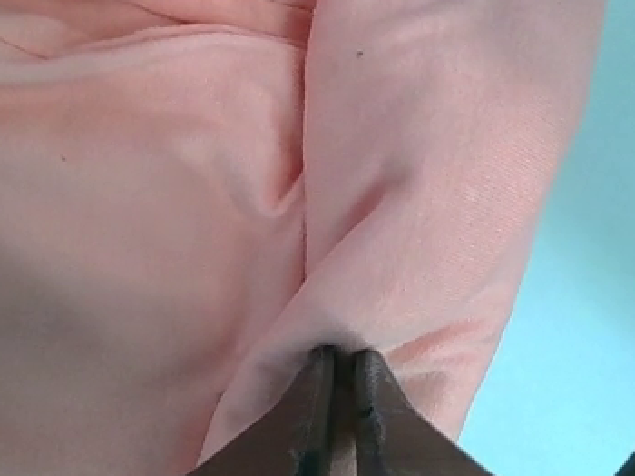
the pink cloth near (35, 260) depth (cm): 13.5
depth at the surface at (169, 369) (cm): 14.8
